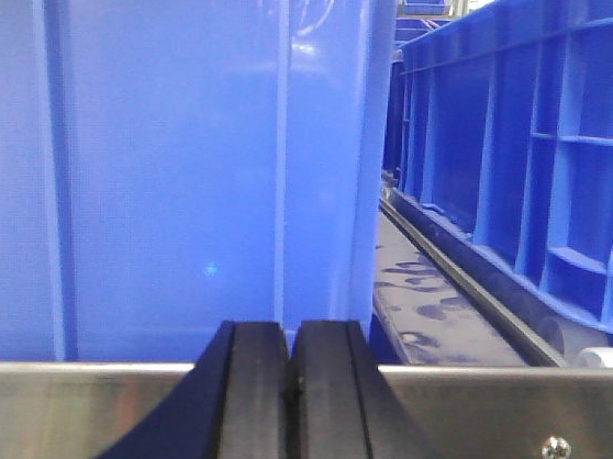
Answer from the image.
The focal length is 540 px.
- If I'm looking through this camera, how far away is the spot at x=162, y=390 in millimeters?
= 197
- i need the depth for the spot at x=29, y=48
In millimeters, please.
= 174
- If I'm looking through this camera, how far away is the spot at x=423, y=304 in millimeters?
= 310
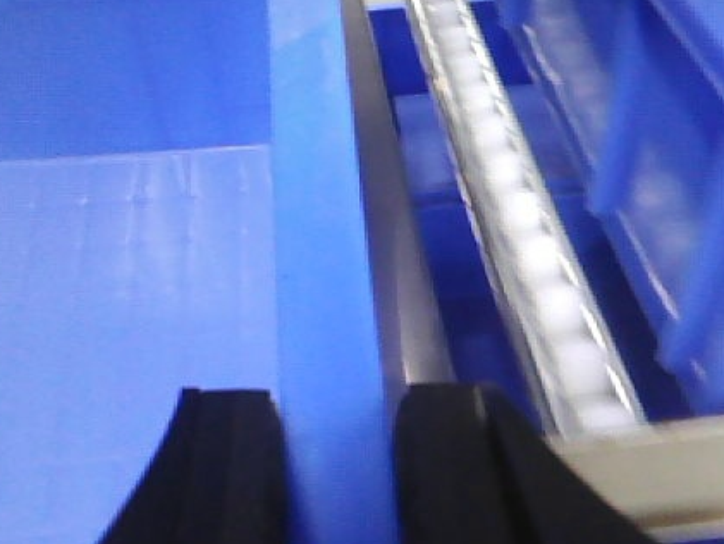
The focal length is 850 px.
- If I'm looking through this camera, how far away is the spot at x=169, y=493 in millimeters?
= 90
- i need the depth for the spot at x=623, y=6
In millimeters, please.
= 352
- If I'm looking through this camera, how far away is the spot at x=611, y=369 in millimeters?
= 405
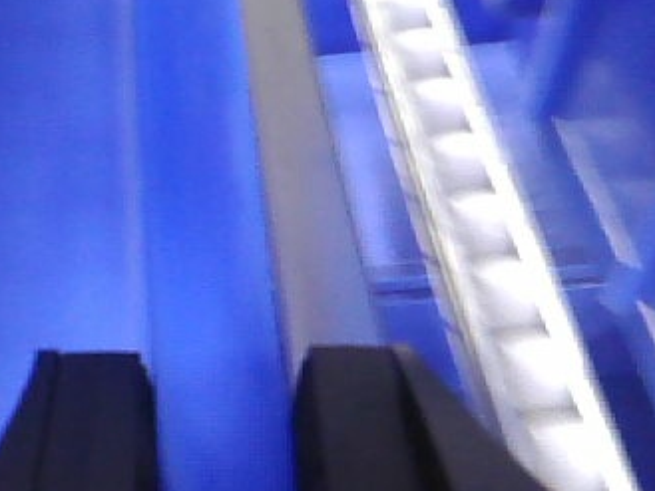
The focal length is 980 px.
- If I'm looking through this camera, how far away is the spot at x=558, y=348 in millimeters?
= 410
- i need the depth for the spot at x=172, y=50
In millimeters, please.
= 136
- If I'm looking through this camera, how far away is the spot at x=460, y=384 in millimeters?
= 411
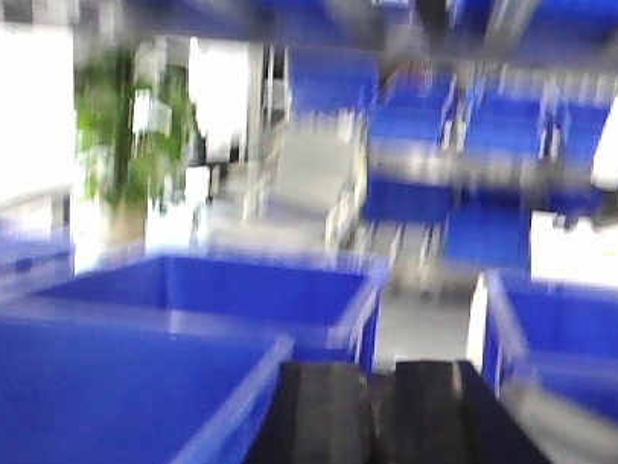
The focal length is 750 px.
- If I'm looking through this camera, how far away is the spot at x=585, y=318 in millimeters?
= 952
- i need the depth for the spot at x=573, y=61
In millimeters, please.
= 856
- If I'm looking through this camera, how far away is the spot at x=434, y=384 in millimeters?
= 108
